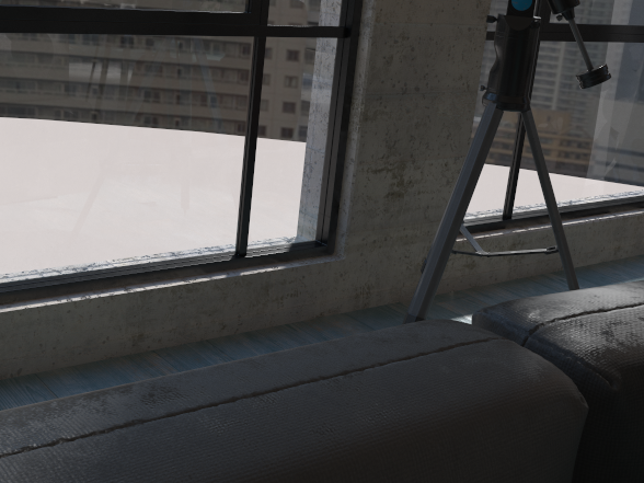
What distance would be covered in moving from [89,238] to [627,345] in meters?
1.59

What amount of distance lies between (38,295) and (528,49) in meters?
1.24

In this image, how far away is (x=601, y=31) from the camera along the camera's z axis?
3.34 meters

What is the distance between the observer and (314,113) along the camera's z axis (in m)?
2.67

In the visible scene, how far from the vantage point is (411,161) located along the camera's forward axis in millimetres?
2864

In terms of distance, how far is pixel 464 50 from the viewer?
2.86m

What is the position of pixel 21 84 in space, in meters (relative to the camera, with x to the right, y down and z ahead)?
(-0.67, -0.35, 2.11)

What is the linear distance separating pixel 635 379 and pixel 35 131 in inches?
61.7

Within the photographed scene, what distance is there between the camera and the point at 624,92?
3.55 meters

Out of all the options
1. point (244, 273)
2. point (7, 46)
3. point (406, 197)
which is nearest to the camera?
point (7, 46)

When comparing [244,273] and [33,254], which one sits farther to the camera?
[244,273]

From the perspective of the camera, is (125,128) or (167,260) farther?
(167,260)

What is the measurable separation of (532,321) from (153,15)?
4.87ft

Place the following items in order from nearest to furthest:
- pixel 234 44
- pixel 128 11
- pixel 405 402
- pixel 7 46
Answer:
pixel 405 402 < pixel 7 46 < pixel 128 11 < pixel 234 44

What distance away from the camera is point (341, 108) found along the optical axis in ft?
8.87

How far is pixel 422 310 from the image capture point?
2077 mm

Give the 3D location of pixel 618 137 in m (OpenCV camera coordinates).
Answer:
(1.07, -0.38, 3.60)

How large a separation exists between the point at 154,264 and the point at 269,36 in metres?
0.66

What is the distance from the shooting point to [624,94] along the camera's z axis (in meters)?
3.55

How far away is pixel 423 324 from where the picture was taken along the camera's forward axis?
1.01 m

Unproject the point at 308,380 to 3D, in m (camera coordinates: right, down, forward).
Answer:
(-0.01, 0.12, 0.84)

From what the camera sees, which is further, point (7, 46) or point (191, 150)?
point (191, 150)

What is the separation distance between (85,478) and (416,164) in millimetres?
2297
